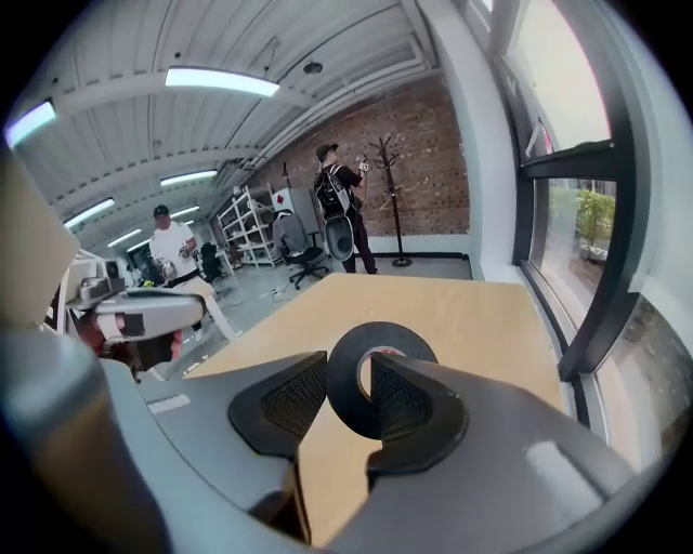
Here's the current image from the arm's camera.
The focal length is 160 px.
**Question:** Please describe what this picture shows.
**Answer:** The picture shows a gripper's jaws at a black ring-shaped roll on a light wooden tabletop, with two people, an office chair, shelving and a coat stand in the room beyond.

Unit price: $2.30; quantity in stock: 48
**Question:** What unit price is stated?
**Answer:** The unit price is $2.30.

**Question:** the spot at (256, 213) further from lens than the spot at (223, 201)
Write 1 for yes and 0 for no.
**Answer:** 0

**Question:** Which is closest to the camera between the spot at (252, 255) and the spot at (374, 280)?
**Answer:** the spot at (374, 280)

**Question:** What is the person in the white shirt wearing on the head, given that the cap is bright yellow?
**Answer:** The cap worn by the person in the white shirt is dark, not bright yellow.

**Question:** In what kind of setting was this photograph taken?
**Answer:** It was taken indoors, in a workshop-like or office-like room with a brick wall and large windows.

**Question:** Which is the far one, the wooden table located at (475, 314) or the spot at (258, 172)?
**Answer:** the spot at (258, 172)

**Question:** what depth is the spot at (337, 234) at
Use meters.
**Answer:** 1.61m

